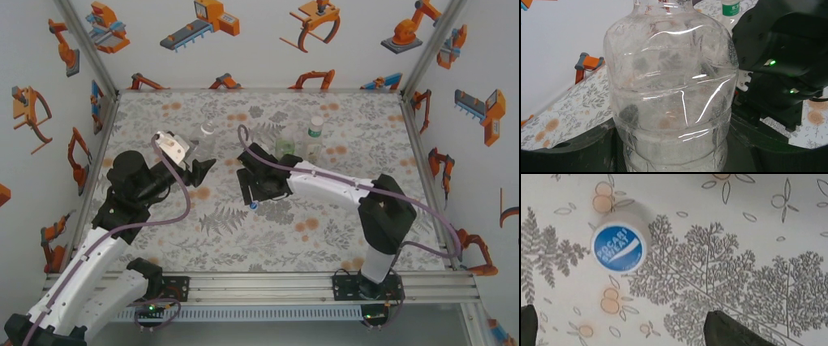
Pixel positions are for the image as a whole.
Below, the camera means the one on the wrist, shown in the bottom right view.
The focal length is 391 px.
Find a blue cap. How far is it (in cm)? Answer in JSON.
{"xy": [619, 248], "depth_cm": 19.4}
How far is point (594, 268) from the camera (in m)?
0.217
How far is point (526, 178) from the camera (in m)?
0.203
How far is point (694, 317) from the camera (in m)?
0.220
